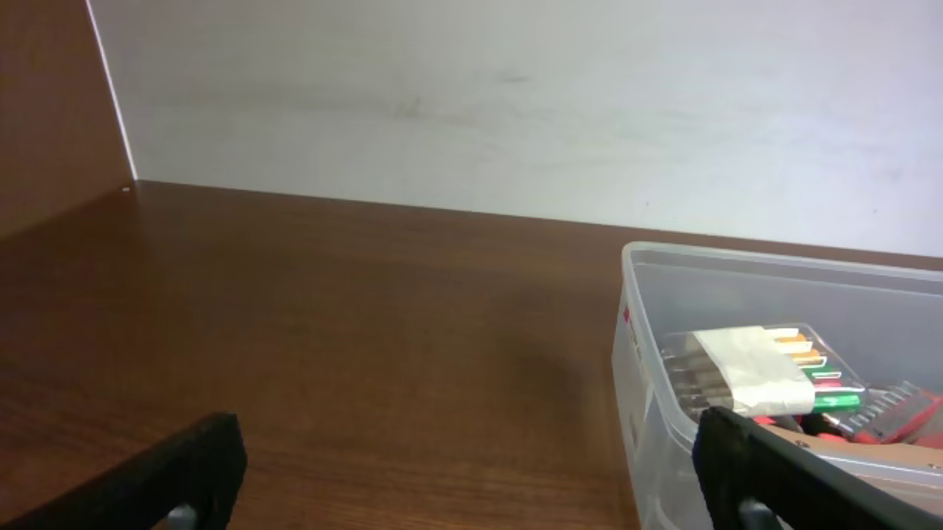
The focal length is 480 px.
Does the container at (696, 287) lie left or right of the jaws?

Right.

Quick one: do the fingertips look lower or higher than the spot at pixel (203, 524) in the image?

Higher.

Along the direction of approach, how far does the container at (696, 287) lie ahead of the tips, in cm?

23.9 centimeters.

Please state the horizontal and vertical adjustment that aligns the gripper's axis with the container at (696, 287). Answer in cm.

Right by 16.5 centimeters / down by 9.7 centimeters.

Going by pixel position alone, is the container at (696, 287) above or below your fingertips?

Above.

